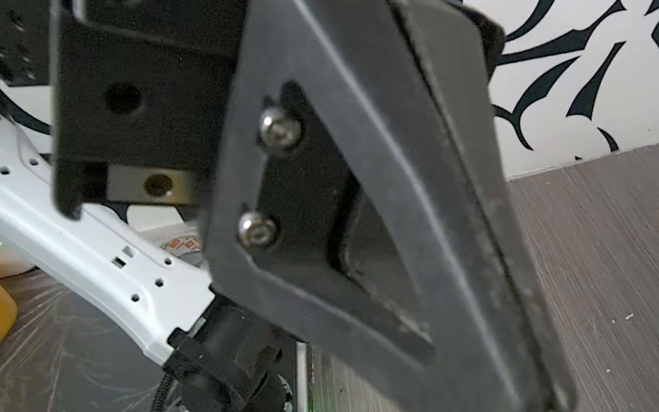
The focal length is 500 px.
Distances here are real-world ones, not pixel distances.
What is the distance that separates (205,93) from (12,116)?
0.37 meters

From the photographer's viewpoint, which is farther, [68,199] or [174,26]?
[68,199]

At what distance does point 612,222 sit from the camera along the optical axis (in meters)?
0.55

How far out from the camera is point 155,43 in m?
0.10

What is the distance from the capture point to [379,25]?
0.283ft

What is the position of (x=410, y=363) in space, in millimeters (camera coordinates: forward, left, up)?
(72, -12, -22)

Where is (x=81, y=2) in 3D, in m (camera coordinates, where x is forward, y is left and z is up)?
(0.087, 0.037, 0.029)

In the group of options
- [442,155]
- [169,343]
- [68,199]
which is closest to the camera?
[442,155]

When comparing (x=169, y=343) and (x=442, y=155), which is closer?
(x=442, y=155)

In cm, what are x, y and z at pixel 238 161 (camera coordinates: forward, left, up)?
(10.2, 1.6, 0.8)

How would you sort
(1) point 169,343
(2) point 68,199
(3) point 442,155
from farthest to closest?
1. (1) point 169,343
2. (2) point 68,199
3. (3) point 442,155

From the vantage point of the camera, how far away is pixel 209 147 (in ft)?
0.38

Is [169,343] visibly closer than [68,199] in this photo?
No

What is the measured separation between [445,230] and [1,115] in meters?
0.43

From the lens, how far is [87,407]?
55.9cm

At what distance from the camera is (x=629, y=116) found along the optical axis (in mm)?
682

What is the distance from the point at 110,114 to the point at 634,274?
1.780 ft

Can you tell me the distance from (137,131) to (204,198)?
0.073ft

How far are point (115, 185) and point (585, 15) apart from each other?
2.122ft

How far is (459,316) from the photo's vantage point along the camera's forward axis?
63mm

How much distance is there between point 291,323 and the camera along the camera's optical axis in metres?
0.10

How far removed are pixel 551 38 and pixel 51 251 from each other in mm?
580

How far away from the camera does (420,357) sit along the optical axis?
0.07 metres
